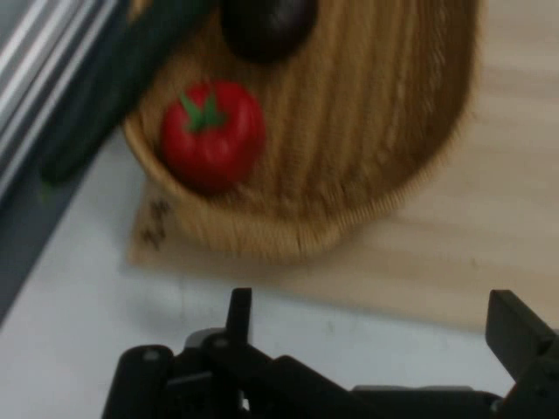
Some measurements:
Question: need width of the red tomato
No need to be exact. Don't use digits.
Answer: eighty-three millimetres

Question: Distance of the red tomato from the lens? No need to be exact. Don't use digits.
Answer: three hundred eighty-six millimetres

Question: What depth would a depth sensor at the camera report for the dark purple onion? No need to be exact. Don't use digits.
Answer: four hundred ten millimetres

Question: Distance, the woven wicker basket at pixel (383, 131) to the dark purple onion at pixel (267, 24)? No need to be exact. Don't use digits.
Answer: one hundred twenty-four millimetres

